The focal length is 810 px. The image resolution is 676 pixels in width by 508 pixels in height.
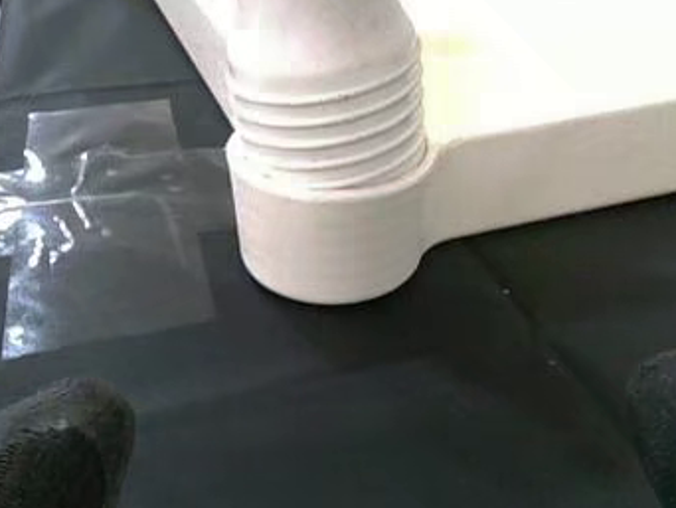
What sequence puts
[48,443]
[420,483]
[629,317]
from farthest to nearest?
1. [629,317]
2. [420,483]
3. [48,443]

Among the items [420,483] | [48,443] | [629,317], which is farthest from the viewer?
[629,317]

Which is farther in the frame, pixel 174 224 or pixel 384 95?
pixel 174 224

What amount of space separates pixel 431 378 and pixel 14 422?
7.29 inches

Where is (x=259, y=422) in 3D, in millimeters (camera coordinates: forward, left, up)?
(241, 23, -51)

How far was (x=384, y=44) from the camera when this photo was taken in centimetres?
23.1

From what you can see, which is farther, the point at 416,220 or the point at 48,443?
the point at 416,220

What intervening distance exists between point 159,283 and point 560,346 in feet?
0.471

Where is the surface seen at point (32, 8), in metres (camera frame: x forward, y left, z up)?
(0.541, 0.200, 0.160)

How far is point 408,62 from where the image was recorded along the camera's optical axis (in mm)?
241

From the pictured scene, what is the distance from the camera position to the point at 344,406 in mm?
246

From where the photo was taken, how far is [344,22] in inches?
8.78

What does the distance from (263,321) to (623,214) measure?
5.89 inches

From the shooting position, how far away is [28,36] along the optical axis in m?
0.502

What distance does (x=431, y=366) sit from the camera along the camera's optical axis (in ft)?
0.844

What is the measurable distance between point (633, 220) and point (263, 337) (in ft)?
0.505

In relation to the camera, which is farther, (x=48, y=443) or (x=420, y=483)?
(x=420, y=483)

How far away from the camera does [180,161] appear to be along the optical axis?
372mm

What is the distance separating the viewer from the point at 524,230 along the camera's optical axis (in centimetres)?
31.1

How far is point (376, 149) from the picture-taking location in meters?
0.245

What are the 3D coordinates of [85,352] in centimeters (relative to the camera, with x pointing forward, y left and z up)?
(26.7, 8.4, -3.3)

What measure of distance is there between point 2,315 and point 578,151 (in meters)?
0.213

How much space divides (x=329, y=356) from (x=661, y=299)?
11.9 centimetres
